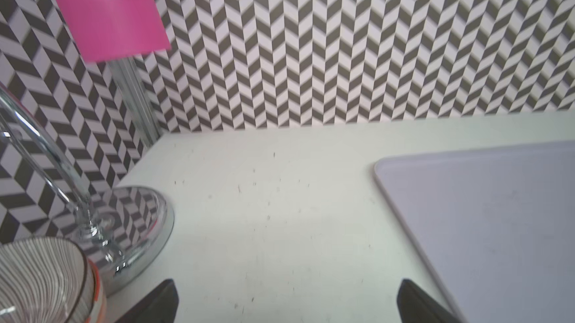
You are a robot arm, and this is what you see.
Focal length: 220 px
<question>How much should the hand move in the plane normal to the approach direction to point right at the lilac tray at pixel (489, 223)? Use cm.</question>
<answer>right 23.9 cm, down 8.2 cm</answer>
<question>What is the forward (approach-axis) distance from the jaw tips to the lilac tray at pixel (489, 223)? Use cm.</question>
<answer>12.6 cm</answer>
